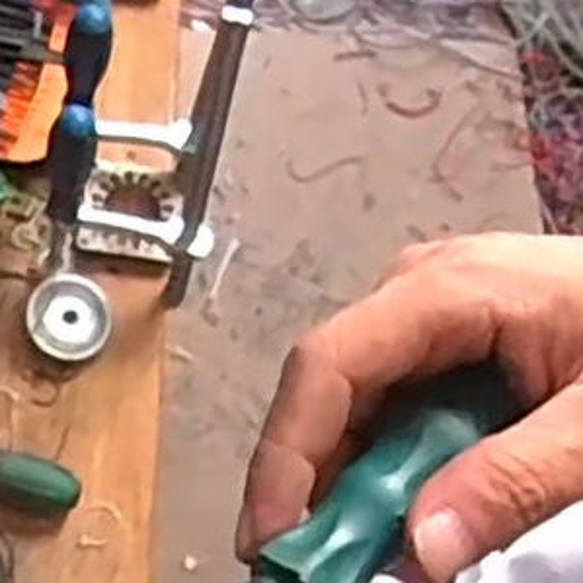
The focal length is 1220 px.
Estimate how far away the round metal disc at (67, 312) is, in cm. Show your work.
Opposite edges: (67, 272), (67, 363)
Real span ≈ 6.6 cm
Span in pixels = 363 - 272 = 91 px
Distance = focal length × real span / span in pixels = 1220 × 6.6 / 91 = 88.5 cm
